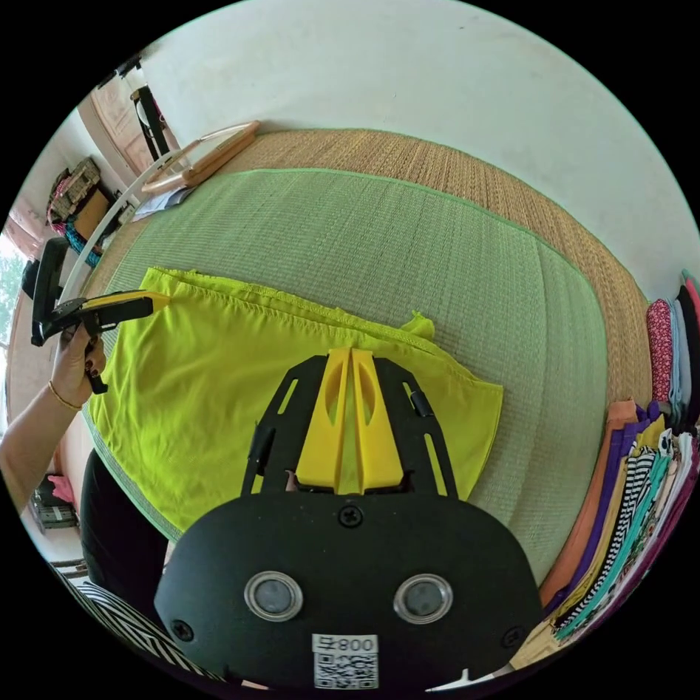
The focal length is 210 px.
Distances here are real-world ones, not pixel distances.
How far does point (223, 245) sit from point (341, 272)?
25.1 centimetres

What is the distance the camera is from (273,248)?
0.32 meters

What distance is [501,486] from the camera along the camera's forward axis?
0.723ft

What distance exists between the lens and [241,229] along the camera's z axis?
33.7cm

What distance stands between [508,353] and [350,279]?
0.870 ft

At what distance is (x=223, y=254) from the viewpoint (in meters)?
0.33

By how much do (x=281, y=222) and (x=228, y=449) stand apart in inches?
15.27

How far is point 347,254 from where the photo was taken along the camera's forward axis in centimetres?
30.8

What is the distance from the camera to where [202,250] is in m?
0.33

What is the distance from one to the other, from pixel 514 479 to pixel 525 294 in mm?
315

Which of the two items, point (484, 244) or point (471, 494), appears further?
point (484, 244)

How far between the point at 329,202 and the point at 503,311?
14.21 inches

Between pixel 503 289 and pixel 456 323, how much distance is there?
0.430 ft

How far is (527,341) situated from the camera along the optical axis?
10.66 inches

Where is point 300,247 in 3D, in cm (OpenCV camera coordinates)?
(-8.3, -17.4, 32.1)

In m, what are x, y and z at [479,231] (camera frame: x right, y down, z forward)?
(0.244, -0.225, 0.313)

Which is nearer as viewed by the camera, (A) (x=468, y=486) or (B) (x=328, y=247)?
(A) (x=468, y=486)

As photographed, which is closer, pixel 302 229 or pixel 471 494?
pixel 471 494

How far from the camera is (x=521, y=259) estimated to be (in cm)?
31.0

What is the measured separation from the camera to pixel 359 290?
0.29 metres

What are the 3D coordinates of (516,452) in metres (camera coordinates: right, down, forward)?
(0.257, 0.154, 0.233)
